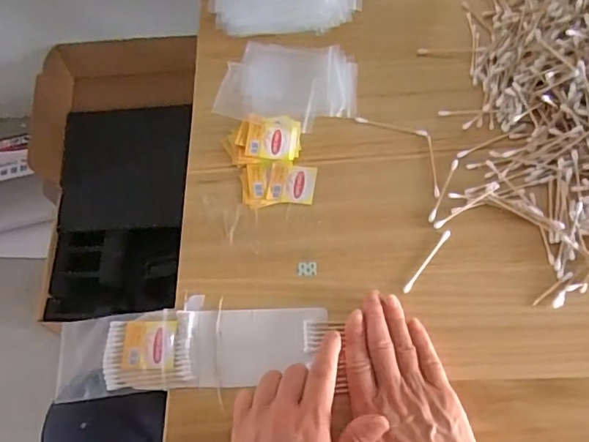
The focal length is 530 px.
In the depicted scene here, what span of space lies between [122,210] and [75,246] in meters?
0.123

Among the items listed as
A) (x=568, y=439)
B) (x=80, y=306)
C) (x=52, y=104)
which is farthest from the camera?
(x=52, y=104)

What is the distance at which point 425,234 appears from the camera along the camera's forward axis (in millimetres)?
489

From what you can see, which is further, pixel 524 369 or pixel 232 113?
pixel 232 113

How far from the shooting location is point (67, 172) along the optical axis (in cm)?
118.8

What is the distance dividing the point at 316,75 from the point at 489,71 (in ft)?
0.606

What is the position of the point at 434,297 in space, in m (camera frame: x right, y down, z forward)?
(0.124, 0.067, 0.463)

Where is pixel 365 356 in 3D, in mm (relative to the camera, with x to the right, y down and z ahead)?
(58, 110, 424)

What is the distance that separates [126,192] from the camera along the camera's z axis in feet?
3.772

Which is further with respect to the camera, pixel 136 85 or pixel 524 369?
pixel 136 85

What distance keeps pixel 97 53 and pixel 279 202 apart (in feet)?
3.001

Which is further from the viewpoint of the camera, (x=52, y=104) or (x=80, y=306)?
(x=52, y=104)

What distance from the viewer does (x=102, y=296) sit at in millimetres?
1093

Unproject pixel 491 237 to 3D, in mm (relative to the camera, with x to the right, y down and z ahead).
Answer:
(182, 15, 484)

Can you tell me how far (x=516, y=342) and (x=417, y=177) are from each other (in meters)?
0.176

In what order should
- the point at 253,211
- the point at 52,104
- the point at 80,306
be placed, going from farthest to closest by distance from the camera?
1. the point at 52,104
2. the point at 80,306
3. the point at 253,211

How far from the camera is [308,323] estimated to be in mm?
456

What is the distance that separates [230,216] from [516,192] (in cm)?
27.5

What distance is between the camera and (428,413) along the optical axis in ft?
1.290

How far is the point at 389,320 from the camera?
44.0cm

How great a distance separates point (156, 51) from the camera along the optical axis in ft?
4.168

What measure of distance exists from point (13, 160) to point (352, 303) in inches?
46.91

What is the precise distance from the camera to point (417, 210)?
500 millimetres
